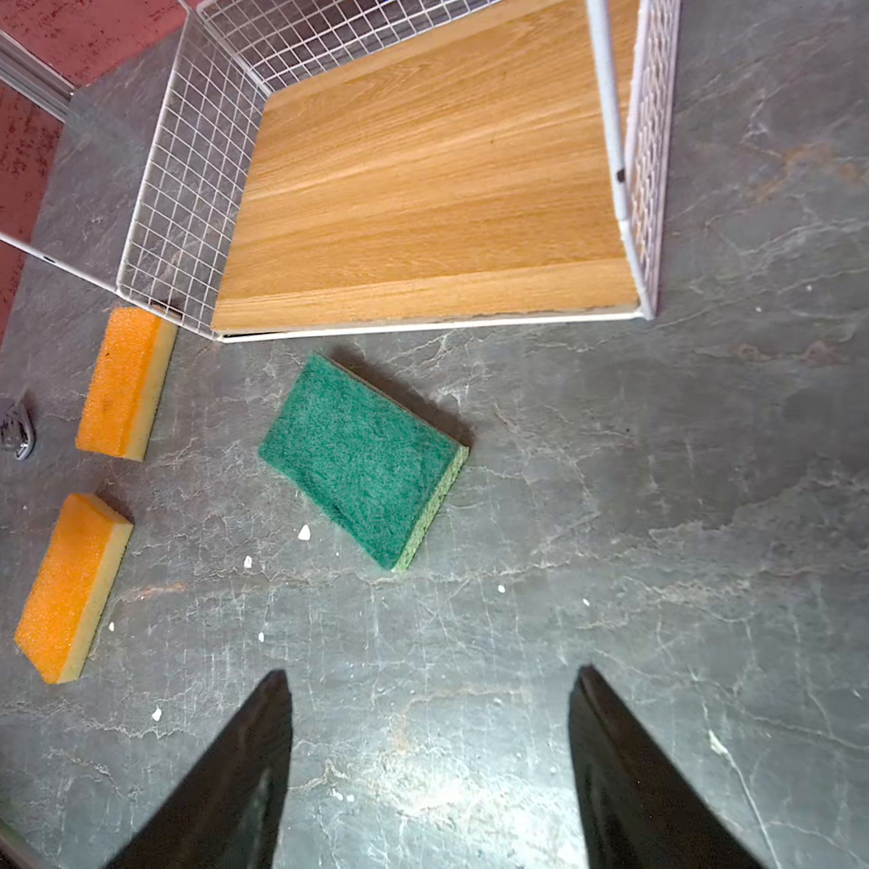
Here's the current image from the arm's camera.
Q1. If you edit the photo so the orange sponge at pixel (62, 613) and the green sponge at pixel (376, 466) trade places, would the green sponge at pixel (376, 466) then be on the left or right of the orange sponge at pixel (62, 613)?
A1. Left

Q2. When swapping the green sponge at pixel (376, 466) and the orange sponge at pixel (62, 613), which object travels toward the left of the frame: the green sponge at pixel (376, 466) or the orange sponge at pixel (62, 613)?
A2. The green sponge

